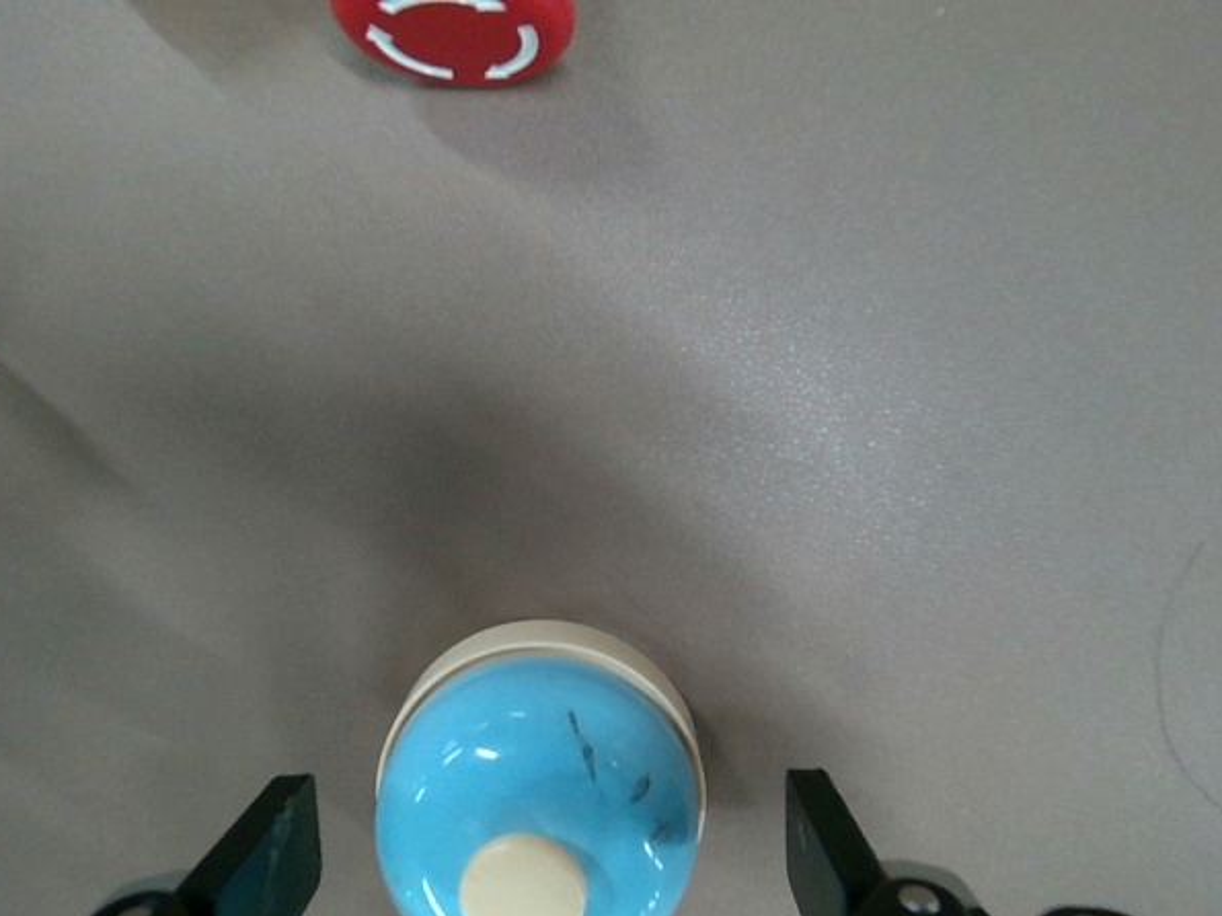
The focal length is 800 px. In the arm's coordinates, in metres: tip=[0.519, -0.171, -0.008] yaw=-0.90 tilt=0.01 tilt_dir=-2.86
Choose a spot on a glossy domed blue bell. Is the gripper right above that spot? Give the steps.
Glossy domed blue bell: at (541, 812)
Going straight down, the gripper lands at: (551, 785)
Gap right in the picture ≈ 0.000 m
Gap up in the picture ≈ 0.014 m, ignoring height (the point only appears below the landing spot because of the viewpoint)
Picture right, in the arm's axes = (cos(yaw), sin(yaw)) = (cos(-0.90), sin(-0.90)) = (0.622, -0.783)
Picture up, in the arm's axes = (-sin(yaw), cos(yaw)) = (0.783, 0.622)
Move = gap right · picture right + gap up · picture up = 0.000 · (0.622, -0.783) + 0.014 · (0.783, 0.622) = (0.011, 0.009) m
Target = tip + move = (0.519, -0.171) + (0.011, 0.009) = (0.530, -0.162) m
Distance to move = √(0.011² + 0.009²) = 0.014 m
Lined up (within 0.02 m)? 0.014 < 0.02, so yes
